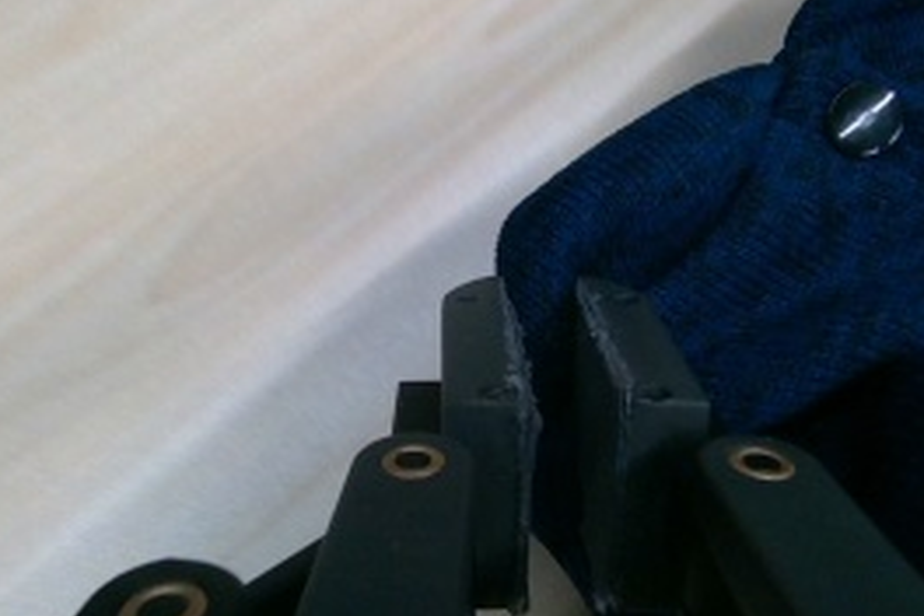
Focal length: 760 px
**How wide does the small metal snap measure?**
About 12 mm

**How far from the camera would you say the small metal snap is?**
About 114 mm

